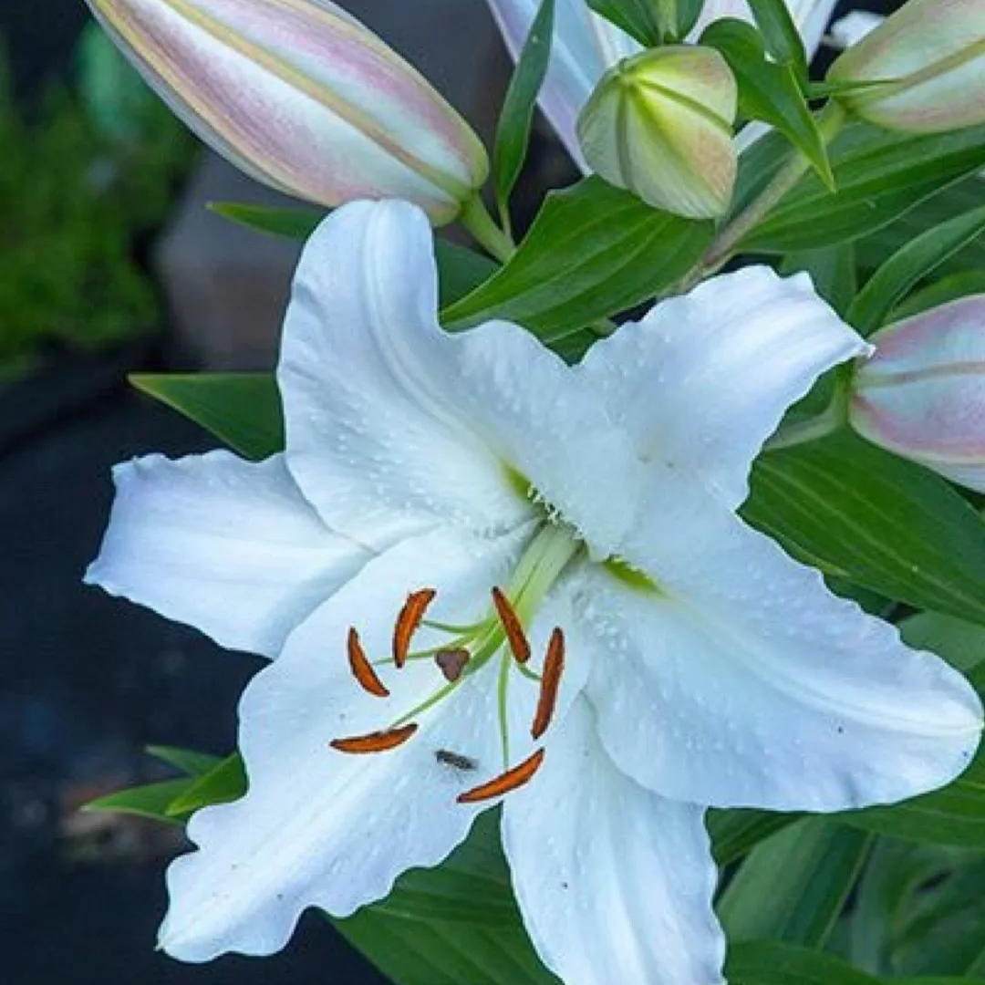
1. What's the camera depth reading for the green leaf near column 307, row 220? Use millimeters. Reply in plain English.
The camera is 824mm from the green leaf near column 307, row 220.
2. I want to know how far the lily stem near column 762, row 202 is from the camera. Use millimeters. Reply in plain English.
About 754mm.
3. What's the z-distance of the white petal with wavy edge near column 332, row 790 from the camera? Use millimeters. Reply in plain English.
Roughly 744mm.
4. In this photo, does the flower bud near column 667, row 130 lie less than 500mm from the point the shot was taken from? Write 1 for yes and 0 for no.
0
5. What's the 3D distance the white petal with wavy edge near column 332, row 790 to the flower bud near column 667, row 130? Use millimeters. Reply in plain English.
roughly 170mm
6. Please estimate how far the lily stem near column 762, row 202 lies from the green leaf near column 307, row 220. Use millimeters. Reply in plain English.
Around 128mm.
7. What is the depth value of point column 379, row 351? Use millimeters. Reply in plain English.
Somewhere near 705mm.
